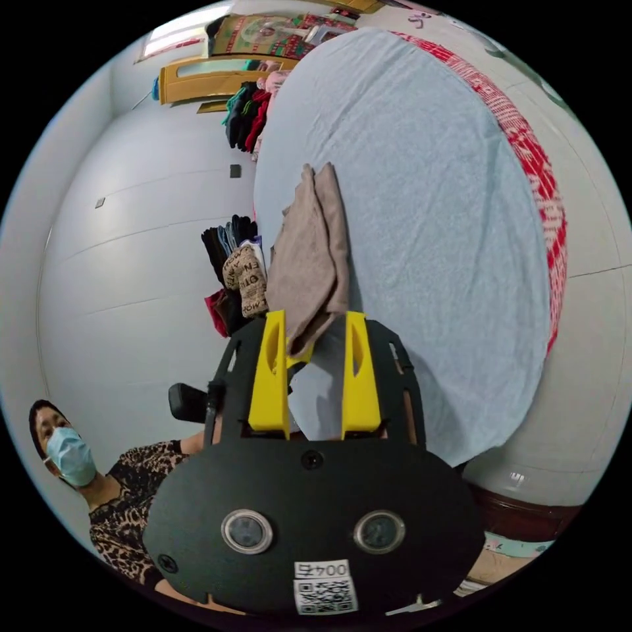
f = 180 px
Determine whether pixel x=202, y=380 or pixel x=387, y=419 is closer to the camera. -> Pixel x=387, y=419
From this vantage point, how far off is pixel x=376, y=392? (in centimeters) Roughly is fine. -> About 7 cm
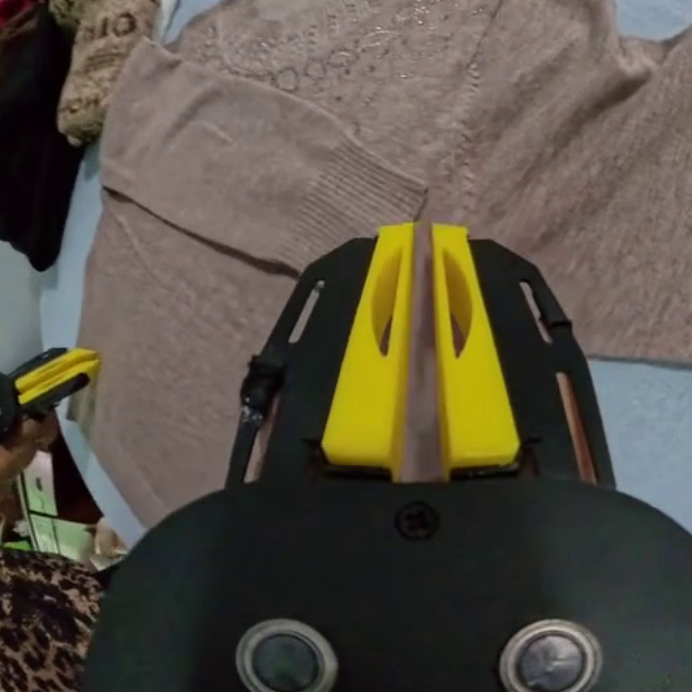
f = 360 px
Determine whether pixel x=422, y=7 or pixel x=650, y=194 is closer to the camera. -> Pixel x=650, y=194
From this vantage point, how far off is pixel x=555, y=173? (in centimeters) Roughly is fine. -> About 13 cm
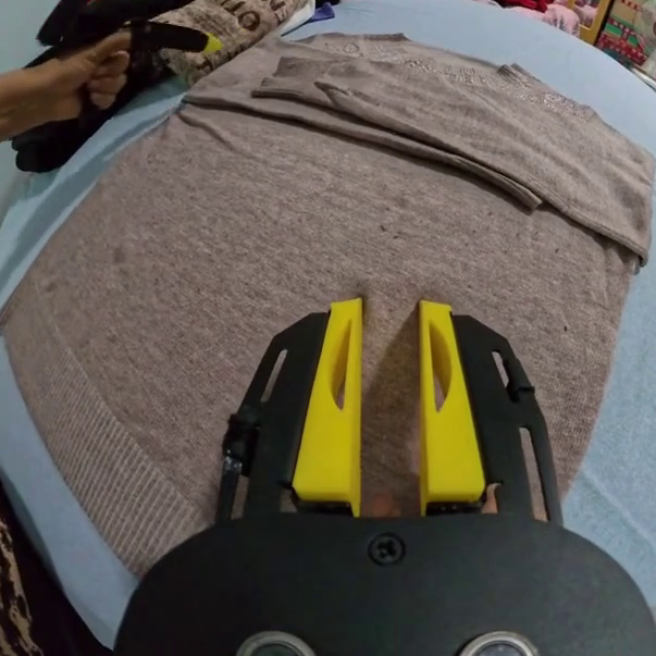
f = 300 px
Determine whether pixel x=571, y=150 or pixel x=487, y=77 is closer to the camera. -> Pixel x=571, y=150
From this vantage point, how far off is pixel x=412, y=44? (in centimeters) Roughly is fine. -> About 29 cm
